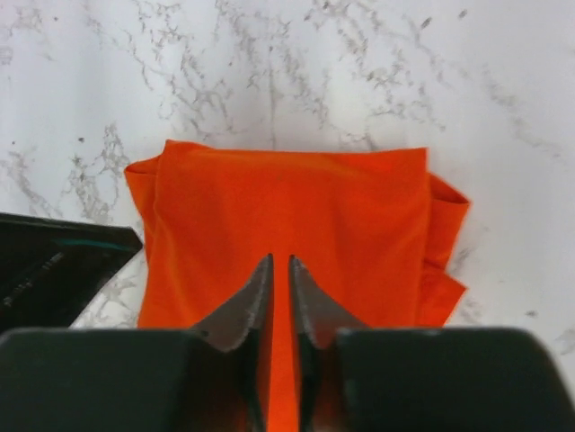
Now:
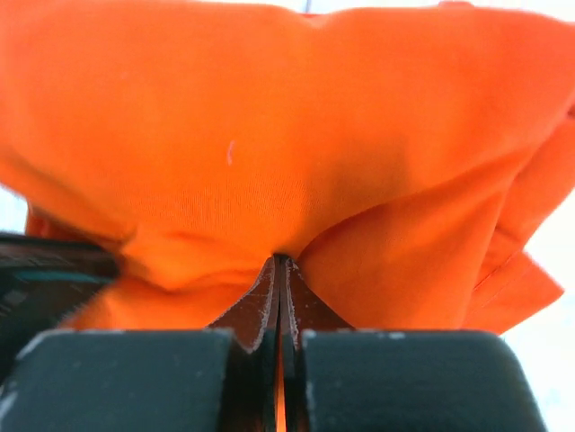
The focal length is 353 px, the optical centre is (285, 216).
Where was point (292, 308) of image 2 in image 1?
on the gripper
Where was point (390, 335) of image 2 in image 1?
on the gripper
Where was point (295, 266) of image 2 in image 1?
on the gripper
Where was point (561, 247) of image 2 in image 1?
out of view
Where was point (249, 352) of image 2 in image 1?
on the gripper
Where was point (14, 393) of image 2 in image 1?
on the gripper
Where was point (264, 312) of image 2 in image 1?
on the gripper
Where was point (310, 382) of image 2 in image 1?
on the gripper
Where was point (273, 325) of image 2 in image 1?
on the gripper
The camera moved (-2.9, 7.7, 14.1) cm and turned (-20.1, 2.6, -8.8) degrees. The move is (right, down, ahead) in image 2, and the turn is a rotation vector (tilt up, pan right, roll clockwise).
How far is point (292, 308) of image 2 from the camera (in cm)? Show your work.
Match in image 1: it moves with the camera, so can't triangulate
Depth by eye ~ 9.1 cm
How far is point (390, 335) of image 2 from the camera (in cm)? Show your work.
Match in image 1: it moves with the camera, so can't triangulate
Depth by eye ~ 3.4 cm
